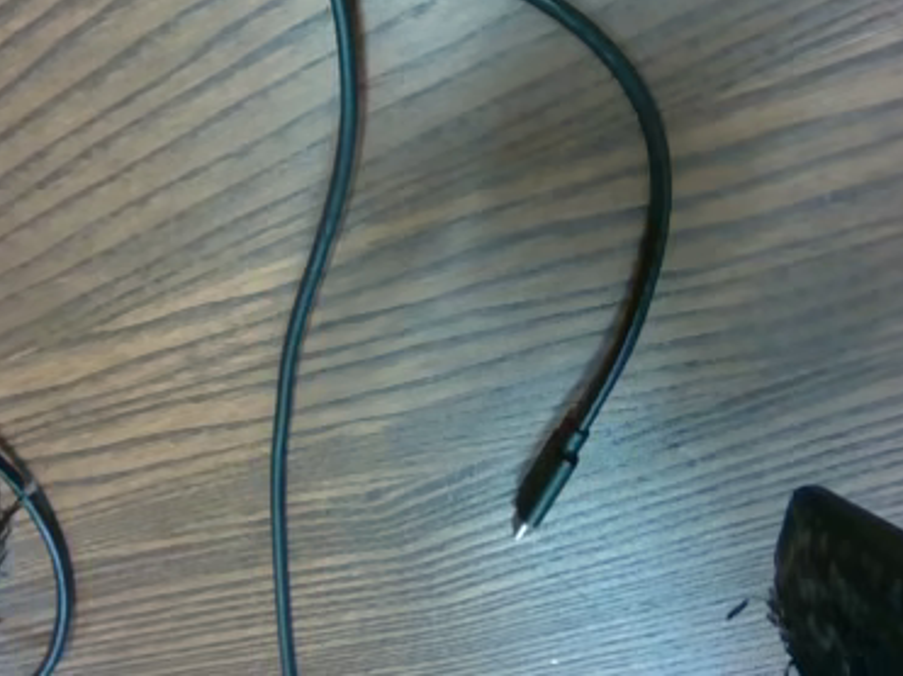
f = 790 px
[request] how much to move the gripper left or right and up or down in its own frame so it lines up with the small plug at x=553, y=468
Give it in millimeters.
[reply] right 40 millimeters; down 69 millimeters
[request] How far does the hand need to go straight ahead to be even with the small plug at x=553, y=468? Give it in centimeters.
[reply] approximately 8.9 centimeters
